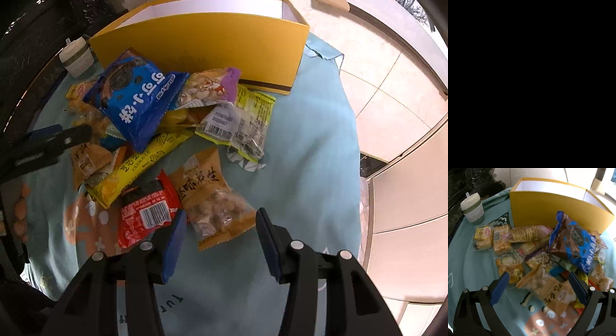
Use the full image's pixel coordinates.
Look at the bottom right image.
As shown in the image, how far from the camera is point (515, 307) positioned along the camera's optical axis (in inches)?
5.27

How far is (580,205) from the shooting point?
132 millimetres

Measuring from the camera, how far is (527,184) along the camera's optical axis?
0.250m

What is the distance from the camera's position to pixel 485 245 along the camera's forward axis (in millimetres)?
176

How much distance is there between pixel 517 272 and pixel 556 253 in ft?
0.267

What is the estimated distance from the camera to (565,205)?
13.8cm

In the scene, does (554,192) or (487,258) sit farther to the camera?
(554,192)

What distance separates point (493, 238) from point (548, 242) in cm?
13.4

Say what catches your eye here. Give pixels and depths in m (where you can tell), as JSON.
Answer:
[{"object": "tan snack bag", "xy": [551, 289], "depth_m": 0.109}, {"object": "cloth", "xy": [467, 265]}, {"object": "yellow box", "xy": [551, 210], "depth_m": 0.157}, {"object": "blue cookie bag", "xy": [574, 244], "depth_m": 0.111}, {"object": "lidded white cup", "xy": [472, 209]}]

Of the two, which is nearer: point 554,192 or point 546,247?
point 546,247

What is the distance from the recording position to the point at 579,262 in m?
0.114

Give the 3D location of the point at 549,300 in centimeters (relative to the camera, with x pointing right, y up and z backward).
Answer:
(2.5, -7.5, -10.5)

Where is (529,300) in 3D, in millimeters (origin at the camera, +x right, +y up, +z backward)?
(-6, -100, -143)

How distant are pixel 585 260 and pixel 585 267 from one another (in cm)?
1.4

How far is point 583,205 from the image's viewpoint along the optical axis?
0.420ft

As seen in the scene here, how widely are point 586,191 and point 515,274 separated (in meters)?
0.454

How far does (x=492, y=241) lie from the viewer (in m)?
0.186
